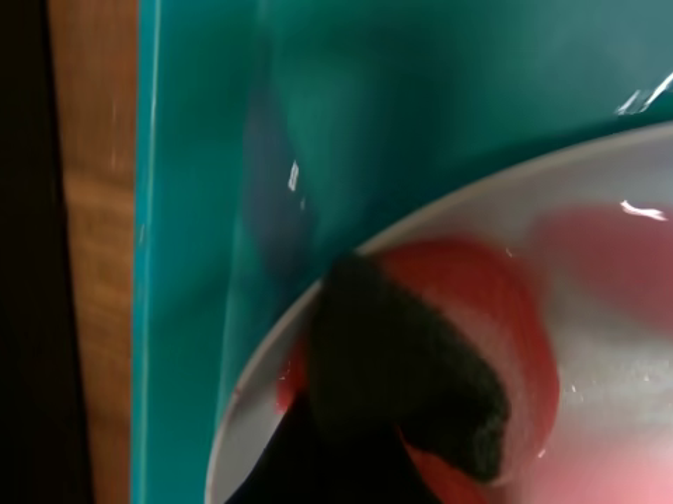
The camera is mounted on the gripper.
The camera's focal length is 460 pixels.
### What's the distance to the surface at (459,147) from the camera position?
A. 0.025 m
B. 0.057 m
C. 0.085 m
D. 0.038 m
C.

### Could you work out the distance between the surface at (278,91) and the surface at (483,445)?
A. 0.057 m
B. 0.085 m
B.

### Compute the norm of the vector from the surface at (459,147) to the surface at (213,179).
A. 0.082 m
B. 0.135 m
C. 0.050 m
C.

### Quick one: depth of the surface at (351,41)?
A. 0.085 m
B. 0.048 m
C. 0.148 m
A.

### At what distance from the camera does the surface at (483,445) appear?
A. 0.050 m
B. 0.097 m
B.

### How distant is the surface at (108,485) from the surface at (428,317)?
A. 0.072 m
B. 0.117 m
B.

### So how far away from us is the surface at (278,91) in this picture?
A. 0.091 m
B. 0.055 m
A.

### I want to know how far the surface at (108,485) is from the camera.
A. 0.139 m
B. 0.088 m
A.

